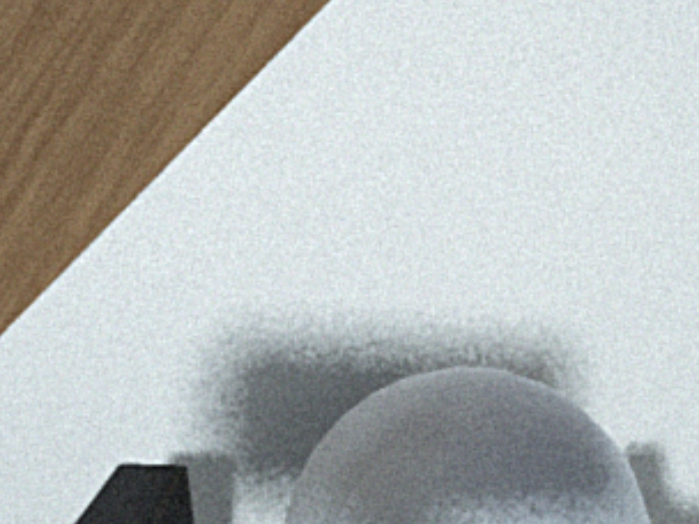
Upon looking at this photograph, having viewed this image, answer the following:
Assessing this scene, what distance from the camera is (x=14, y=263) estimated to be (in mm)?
172

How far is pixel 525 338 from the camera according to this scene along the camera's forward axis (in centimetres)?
20.0

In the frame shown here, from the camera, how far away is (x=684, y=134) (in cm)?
21.0

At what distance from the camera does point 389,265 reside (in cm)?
19.0

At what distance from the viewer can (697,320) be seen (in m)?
0.214

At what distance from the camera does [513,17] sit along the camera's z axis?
19.5 cm

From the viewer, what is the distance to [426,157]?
0.191 meters

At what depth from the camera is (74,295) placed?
0.173 meters
